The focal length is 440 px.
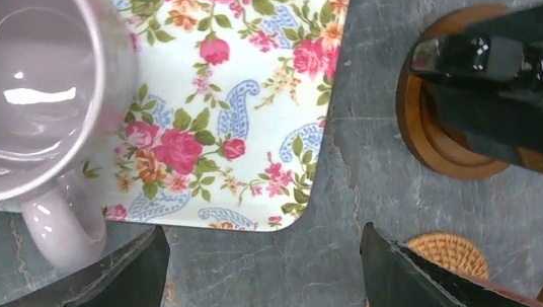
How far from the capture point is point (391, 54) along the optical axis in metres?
0.271

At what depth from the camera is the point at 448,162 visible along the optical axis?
0.925 feet

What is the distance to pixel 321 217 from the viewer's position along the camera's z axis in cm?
27.7

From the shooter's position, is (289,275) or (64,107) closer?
(64,107)

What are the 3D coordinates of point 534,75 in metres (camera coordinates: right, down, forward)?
(0.100, -0.030, 0.170)

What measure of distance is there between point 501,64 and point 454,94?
0.060 metres

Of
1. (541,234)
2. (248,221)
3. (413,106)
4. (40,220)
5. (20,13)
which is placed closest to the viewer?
(40,220)

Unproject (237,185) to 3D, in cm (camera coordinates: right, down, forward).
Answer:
(-2.0, 1.9, 25.5)

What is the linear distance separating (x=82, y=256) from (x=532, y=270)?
329 millimetres

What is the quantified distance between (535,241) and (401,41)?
0.632 feet

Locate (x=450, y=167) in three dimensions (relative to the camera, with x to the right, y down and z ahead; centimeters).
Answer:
(11.5, 1.0, 28.3)

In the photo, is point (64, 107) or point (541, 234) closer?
point (64, 107)

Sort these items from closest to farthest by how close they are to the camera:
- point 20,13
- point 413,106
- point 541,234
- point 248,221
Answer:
1. point 20,13
2. point 248,221
3. point 413,106
4. point 541,234

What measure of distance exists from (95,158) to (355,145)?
15.2cm

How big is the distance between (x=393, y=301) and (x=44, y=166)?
0.120 metres

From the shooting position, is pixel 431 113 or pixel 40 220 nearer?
pixel 40 220

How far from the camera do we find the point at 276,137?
25.6cm

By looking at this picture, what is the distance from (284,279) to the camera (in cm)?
27.7

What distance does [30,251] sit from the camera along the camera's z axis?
0.232 m

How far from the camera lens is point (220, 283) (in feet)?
0.872

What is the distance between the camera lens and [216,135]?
246mm

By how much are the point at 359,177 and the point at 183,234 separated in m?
0.115

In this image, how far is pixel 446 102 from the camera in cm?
23.4
